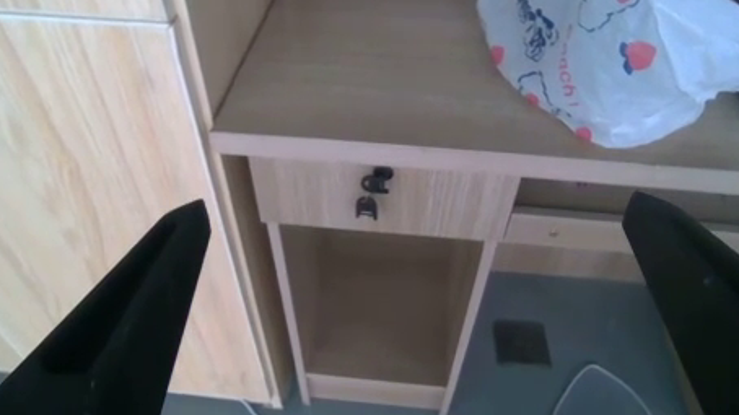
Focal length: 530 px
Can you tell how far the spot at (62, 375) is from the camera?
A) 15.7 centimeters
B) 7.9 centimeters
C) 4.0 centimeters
B
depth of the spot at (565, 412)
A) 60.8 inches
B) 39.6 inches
B
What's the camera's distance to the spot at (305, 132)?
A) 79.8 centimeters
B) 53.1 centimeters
B
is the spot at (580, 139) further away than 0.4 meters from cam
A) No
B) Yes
B
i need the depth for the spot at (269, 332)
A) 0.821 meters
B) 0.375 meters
A
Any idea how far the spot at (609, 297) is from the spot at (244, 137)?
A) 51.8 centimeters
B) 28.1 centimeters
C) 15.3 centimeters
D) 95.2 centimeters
D
